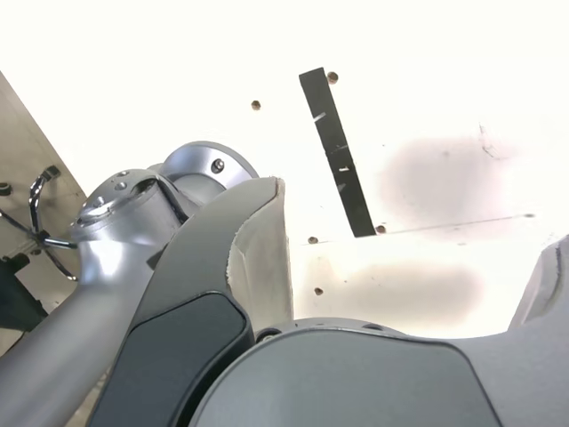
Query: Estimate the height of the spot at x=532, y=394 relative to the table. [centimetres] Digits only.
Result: 22.6
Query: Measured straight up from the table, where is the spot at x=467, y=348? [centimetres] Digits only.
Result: 22.1
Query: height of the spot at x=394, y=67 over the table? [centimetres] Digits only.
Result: 0.0
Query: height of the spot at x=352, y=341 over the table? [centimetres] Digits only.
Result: 22.3
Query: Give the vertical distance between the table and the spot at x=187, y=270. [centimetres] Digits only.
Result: 21.0
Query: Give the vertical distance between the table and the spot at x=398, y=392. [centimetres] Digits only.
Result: 23.0
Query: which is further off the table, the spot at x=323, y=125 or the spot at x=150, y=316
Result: spot at x=150, y=316
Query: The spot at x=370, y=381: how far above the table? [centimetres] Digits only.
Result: 22.9
